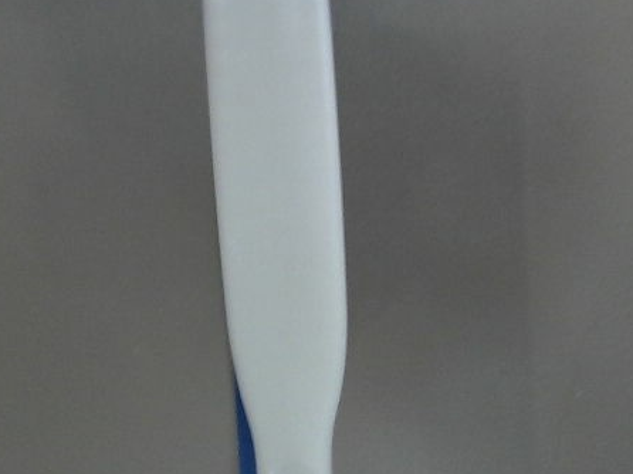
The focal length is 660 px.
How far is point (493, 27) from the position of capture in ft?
0.775

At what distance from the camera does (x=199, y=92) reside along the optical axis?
0.241 metres

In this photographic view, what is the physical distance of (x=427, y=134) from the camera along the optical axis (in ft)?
0.793

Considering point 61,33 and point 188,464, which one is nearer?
point 61,33

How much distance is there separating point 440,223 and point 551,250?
0.042 m

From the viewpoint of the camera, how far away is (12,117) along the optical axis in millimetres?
243

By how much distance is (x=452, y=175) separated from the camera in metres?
0.244

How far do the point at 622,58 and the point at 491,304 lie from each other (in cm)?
10.1

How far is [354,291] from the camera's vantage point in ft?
0.820

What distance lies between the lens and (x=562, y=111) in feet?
0.787

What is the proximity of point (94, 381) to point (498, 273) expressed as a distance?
6.31 inches

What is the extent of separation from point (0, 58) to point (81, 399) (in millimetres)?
134

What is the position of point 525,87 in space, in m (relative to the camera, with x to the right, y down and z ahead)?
(0.076, -0.055, 0.239)

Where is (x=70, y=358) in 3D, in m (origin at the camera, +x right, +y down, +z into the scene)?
(-0.095, 0.047, 0.255)

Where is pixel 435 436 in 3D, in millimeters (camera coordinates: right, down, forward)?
(45, 76, 257)

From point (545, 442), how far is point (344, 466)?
0.077 m

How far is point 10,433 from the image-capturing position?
0.849 ft

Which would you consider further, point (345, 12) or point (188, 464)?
point (188, 464)

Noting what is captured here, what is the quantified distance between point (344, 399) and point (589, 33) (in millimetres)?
163

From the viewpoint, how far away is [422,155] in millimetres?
243
